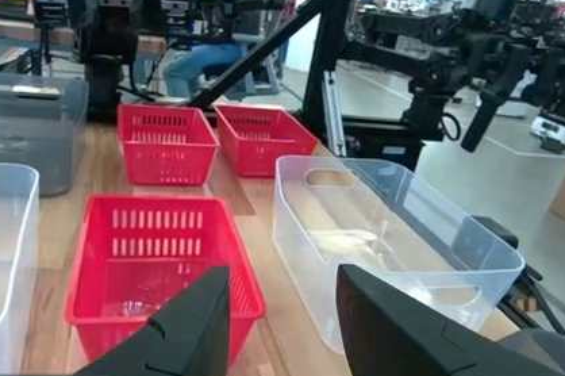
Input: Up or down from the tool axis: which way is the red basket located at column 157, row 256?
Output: down
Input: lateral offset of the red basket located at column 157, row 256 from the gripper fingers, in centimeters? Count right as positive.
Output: -9.3
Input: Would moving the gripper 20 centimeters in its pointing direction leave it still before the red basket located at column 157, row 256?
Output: yep
